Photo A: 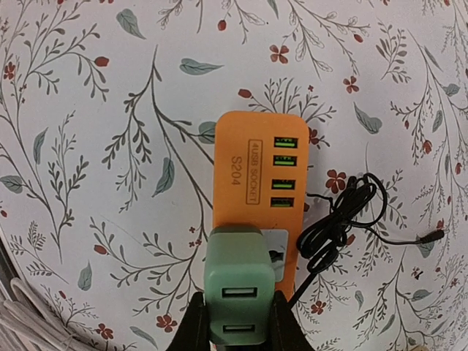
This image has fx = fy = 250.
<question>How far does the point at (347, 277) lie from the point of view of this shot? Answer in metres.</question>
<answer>0.174</answer>
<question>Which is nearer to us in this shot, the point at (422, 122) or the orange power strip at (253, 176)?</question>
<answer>orange power strip at (253, 176)</answer>
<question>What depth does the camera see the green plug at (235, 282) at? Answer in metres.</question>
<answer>0.080</answer>
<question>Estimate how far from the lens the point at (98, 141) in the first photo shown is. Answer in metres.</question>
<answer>0.149</answer>
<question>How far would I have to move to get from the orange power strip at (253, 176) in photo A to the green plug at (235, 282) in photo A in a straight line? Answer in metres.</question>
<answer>0.057</answer>
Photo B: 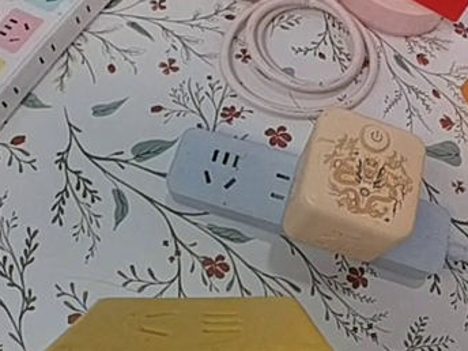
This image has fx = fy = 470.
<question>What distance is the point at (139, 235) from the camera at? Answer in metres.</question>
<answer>0.281</answer>
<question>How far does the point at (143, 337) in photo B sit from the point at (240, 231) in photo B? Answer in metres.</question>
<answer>0.197</answer>
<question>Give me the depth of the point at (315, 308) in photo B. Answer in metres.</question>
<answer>0.270</answer>
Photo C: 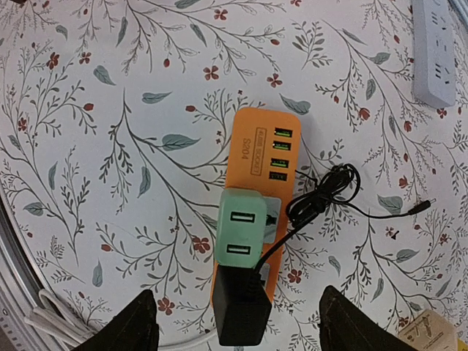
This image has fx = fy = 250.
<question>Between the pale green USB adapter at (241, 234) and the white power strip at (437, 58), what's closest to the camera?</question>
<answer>pale green USB adapter</answer>
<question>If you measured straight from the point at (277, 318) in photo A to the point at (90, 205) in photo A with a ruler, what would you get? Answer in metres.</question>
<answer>0.143</answer>
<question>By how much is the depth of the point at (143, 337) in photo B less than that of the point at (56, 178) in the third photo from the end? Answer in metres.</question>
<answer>0.061</answer>
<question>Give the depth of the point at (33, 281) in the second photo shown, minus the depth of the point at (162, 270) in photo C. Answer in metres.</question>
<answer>0.060</answer>
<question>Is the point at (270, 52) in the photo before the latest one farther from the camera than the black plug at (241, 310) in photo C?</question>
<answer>yep</answer>
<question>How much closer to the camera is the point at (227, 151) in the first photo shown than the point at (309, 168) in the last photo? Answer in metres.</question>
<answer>0.083</answer>
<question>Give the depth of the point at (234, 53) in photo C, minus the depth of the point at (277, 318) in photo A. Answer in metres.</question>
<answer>0.129</answer>
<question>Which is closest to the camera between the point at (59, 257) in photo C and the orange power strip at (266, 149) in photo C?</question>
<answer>orange power strip at (266, 149) in photo C</answer>
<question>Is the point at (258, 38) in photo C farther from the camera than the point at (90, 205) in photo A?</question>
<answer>yep</answer>
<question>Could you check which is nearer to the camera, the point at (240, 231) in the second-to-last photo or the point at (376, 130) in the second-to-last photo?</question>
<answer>point at (376, 130) in the second-to-last photo</answer>
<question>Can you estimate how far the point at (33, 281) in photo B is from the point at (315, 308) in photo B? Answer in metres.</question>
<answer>0.177</answer>
